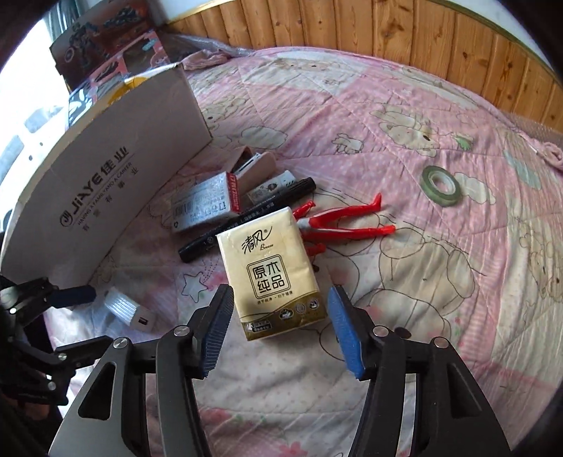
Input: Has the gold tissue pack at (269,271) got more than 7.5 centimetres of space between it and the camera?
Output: yes
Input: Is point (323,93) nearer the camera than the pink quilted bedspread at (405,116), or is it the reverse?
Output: pink quilted bedspread at (405,116)
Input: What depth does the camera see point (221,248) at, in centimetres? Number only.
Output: 14.2
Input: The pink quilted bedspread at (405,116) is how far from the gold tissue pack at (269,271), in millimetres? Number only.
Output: 292
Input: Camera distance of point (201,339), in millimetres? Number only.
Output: 72
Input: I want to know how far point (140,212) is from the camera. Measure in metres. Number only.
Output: 0.224
